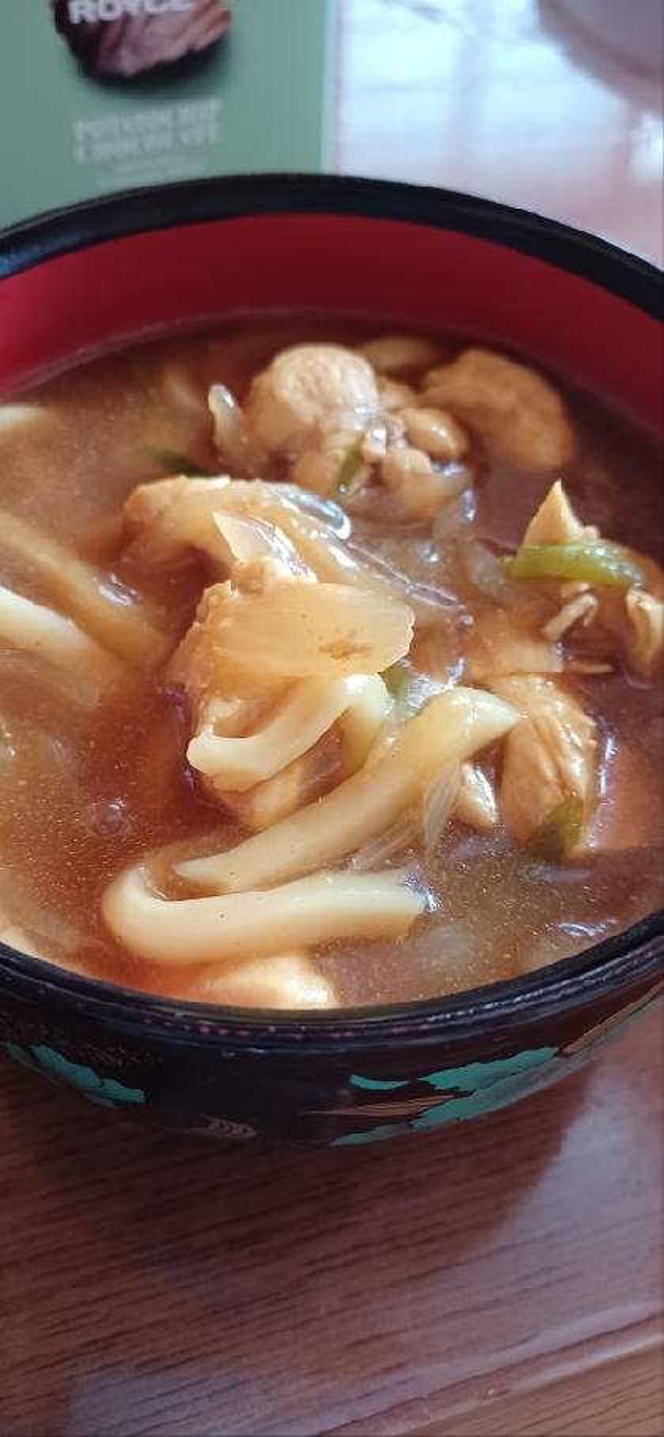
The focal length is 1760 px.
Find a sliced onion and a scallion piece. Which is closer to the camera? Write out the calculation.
Sliced onion: at (313, 631), depth ≈ 31.6 cm
Scallion piece: at (576, 563), depth ≈ 35.1 cm
Compare the depths: 31.6 < 35.1
Answer: sliced onion
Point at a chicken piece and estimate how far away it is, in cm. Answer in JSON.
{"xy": [544, 753], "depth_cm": 32.5}
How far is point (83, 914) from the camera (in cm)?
30.8
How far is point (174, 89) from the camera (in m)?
0.388
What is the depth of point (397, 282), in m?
0.399
